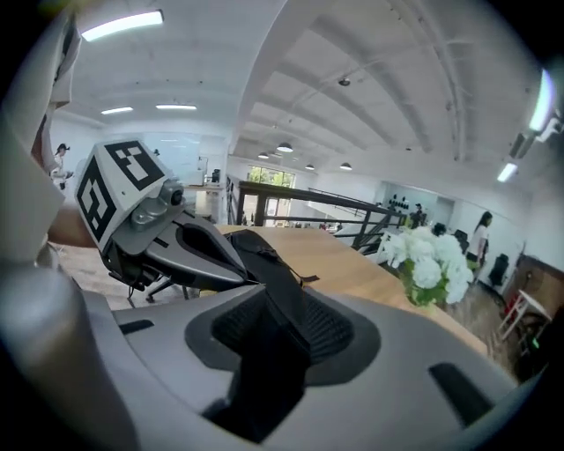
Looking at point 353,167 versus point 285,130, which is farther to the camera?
point 353,167

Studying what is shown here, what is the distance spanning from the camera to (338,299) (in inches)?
2.97

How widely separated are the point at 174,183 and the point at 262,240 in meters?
0.260

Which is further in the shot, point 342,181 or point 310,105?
point 342,181

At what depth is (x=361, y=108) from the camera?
2.644 meters

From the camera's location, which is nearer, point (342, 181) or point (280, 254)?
point (280, 254)

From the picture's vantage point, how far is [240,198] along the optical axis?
85.3 centimetres

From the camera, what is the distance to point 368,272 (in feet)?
1.706

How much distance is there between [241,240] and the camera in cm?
31.3

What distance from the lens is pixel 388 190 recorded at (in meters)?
5.072

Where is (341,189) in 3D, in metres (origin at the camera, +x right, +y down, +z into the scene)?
(2.702, -1.447, 5.834)

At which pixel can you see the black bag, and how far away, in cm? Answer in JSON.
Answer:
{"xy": [258, 250], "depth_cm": 30.9}

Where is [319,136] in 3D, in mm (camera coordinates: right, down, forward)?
(1428, -3376, 4679)

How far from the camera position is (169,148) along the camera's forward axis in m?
3.243

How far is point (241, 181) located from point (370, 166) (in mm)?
6117

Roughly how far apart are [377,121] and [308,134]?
8.299 ft

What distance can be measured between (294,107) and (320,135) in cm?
175.8

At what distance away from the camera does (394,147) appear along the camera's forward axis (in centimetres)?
393.6
